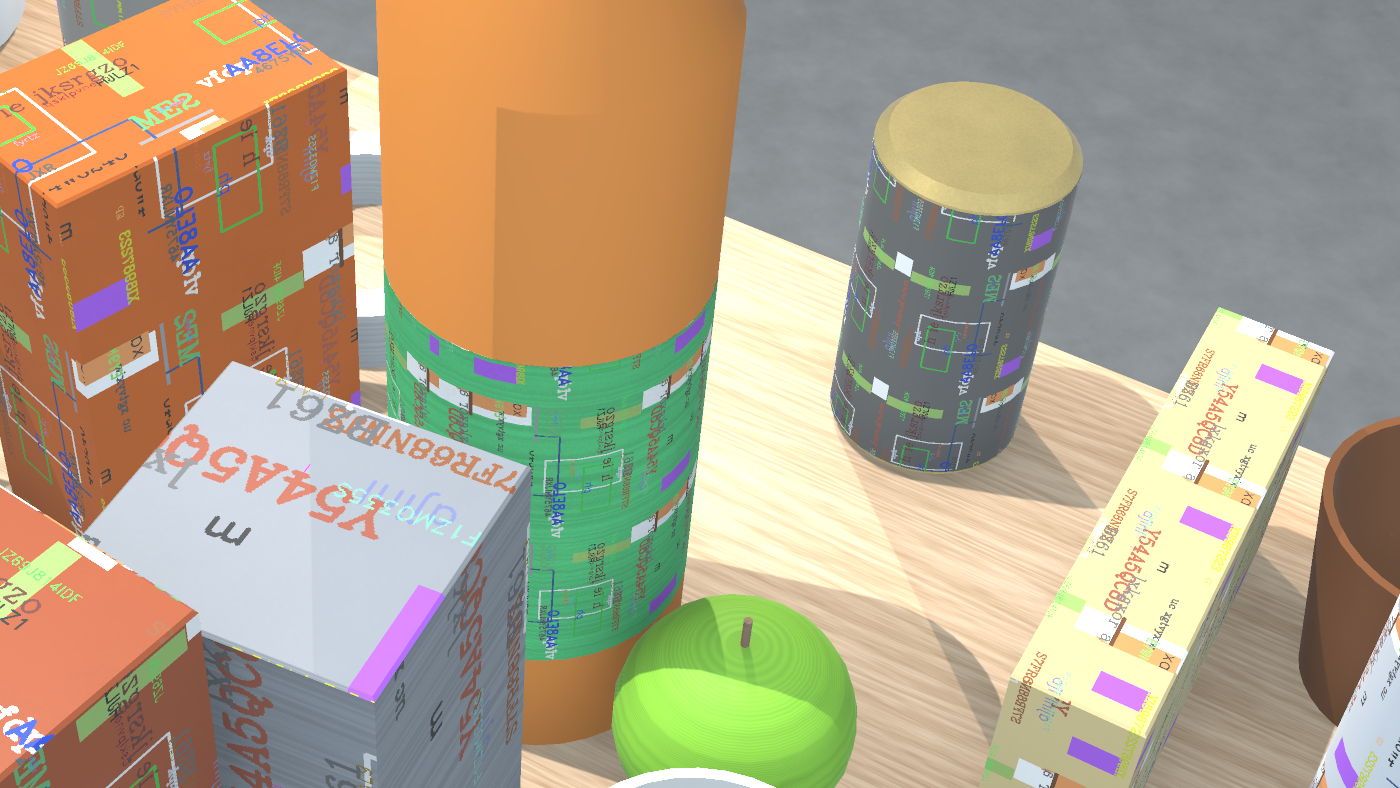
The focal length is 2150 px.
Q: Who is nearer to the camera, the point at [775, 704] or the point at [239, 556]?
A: the point at [239, 556]
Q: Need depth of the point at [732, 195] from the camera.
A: ~216.6 cm
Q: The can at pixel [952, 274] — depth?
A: ~66.8 cm
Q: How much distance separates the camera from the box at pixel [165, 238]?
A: ~59.4 cm
